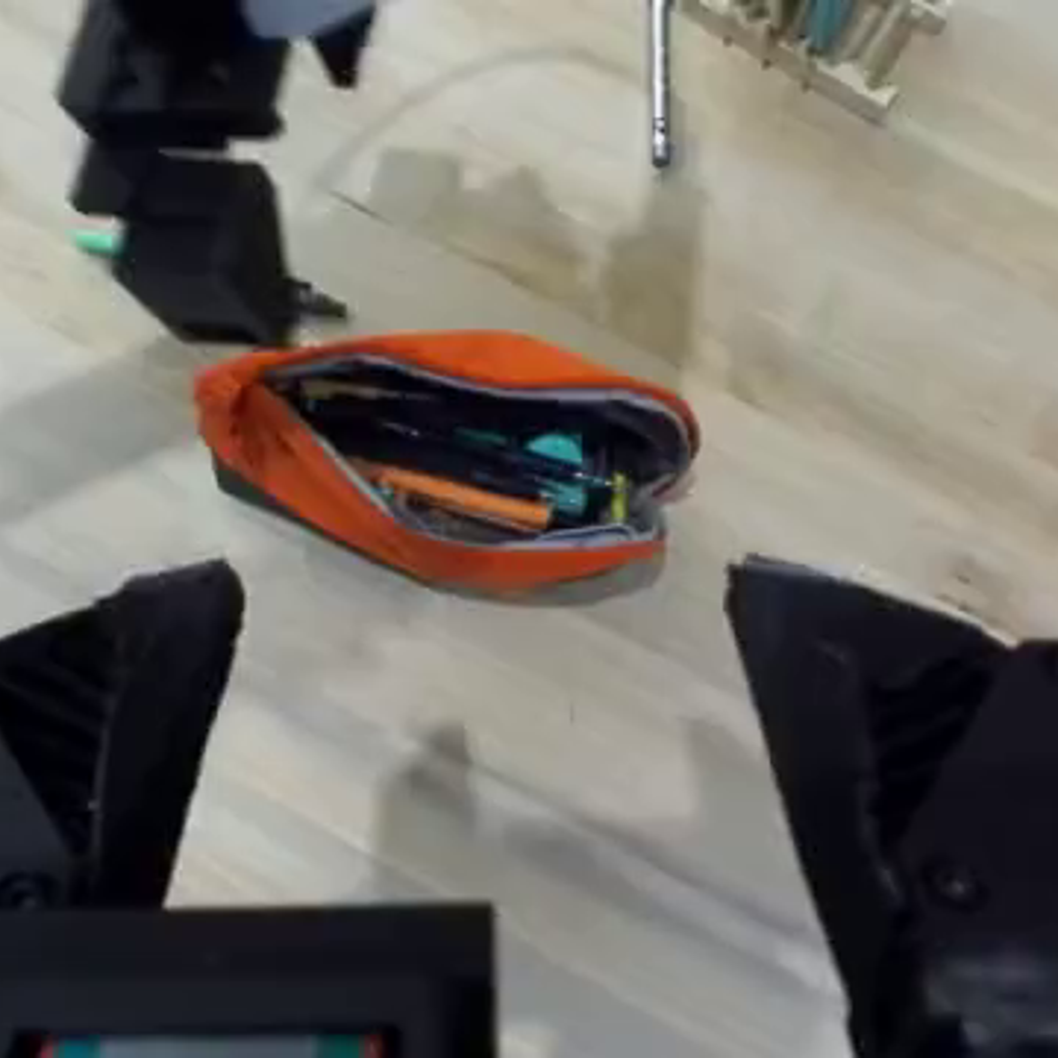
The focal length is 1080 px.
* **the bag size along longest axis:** 22.1 cm
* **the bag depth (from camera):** 50.4 cm
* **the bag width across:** 11.4 cm
